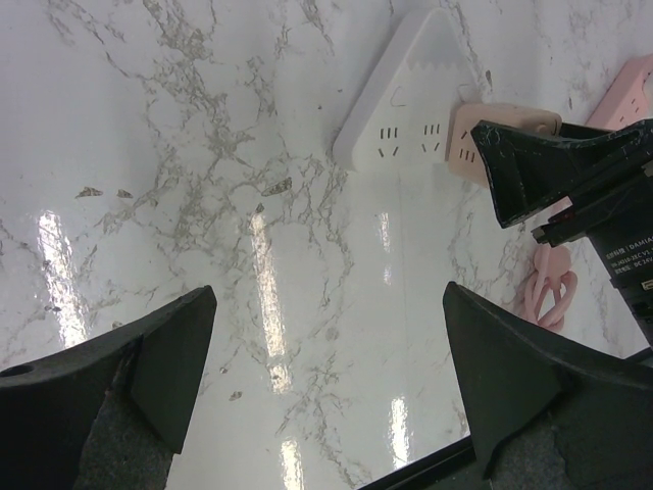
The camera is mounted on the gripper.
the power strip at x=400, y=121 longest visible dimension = 11.6 cm
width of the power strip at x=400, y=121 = 7.6 cm
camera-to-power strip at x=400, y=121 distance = 30.5 cm
